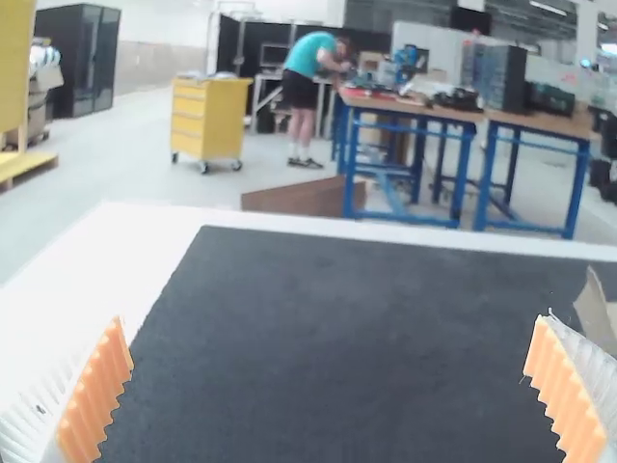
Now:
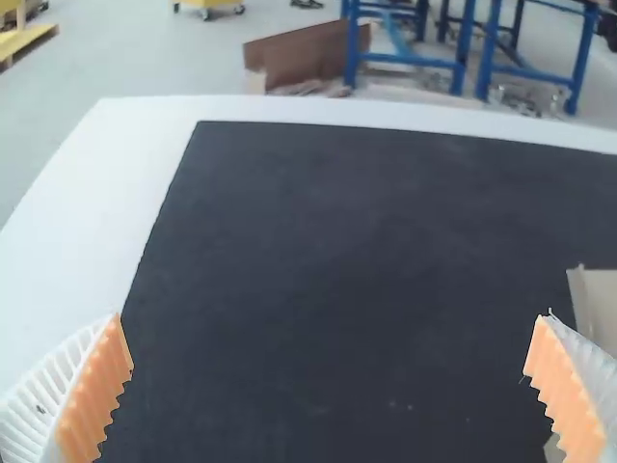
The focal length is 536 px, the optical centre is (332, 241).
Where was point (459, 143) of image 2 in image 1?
[456, 254]
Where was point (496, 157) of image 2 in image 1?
[493, 265]
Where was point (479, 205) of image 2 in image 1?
[479, 300]
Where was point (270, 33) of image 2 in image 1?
[267, 190]
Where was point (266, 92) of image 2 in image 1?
hidden
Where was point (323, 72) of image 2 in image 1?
hidden
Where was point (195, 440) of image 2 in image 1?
out of view
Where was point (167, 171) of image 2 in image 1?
[170, 260]
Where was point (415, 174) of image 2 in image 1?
[415, 276]
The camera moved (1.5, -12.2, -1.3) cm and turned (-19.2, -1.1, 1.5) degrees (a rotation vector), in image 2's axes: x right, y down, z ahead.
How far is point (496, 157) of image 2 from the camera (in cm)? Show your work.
Same point in image 1: (493, 265)
Lens distortion: too large to triangulate
Estimated depth ≈ 90.1 cm
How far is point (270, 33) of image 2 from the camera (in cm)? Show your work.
Same point in image 1: (267, 190)
Lens distortion: too large to triangulate
Estimated depth ≈ 391.0 cm
